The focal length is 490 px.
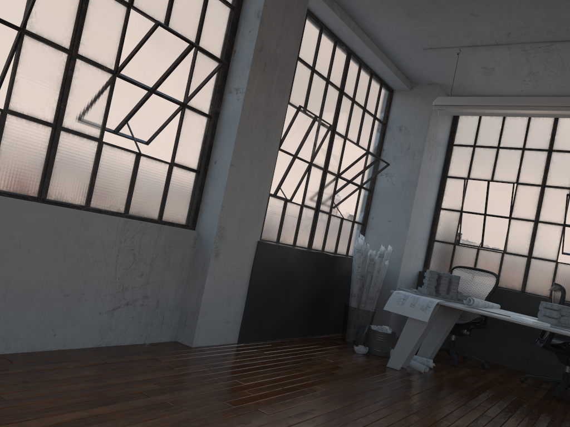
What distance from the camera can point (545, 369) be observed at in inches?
225

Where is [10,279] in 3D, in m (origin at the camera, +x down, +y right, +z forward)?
(0.29, -1.55, 2.79)

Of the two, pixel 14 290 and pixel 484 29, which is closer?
pixel 14 290

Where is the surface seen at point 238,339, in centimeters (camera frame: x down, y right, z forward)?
(97, -40, 426)

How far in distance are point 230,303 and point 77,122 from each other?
1.86m

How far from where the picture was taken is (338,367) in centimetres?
413

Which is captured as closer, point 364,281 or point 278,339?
point 278,339

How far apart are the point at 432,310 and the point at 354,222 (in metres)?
2.16

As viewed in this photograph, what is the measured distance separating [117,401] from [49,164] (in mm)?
1431

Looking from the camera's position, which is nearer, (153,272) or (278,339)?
(153,272)

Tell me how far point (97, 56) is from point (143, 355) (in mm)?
1969

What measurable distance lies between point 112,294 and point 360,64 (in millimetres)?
3929

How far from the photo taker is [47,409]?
2.23m

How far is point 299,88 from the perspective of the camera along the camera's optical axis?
16.0 ft

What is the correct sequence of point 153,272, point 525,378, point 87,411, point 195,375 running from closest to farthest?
point 87,411
point 195,375
point 153,272
point 525,378

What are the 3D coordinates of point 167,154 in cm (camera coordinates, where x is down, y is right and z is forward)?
(-260, -421, 1773)

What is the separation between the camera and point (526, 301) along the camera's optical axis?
5926 millimetres

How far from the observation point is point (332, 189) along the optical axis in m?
5.68

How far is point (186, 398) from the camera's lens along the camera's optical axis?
2.71m

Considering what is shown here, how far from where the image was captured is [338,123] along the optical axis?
556 cm

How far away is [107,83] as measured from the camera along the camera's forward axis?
3170 mm

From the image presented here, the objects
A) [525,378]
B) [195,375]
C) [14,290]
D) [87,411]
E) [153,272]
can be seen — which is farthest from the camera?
[525,378]

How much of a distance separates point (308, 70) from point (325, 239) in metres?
1.89
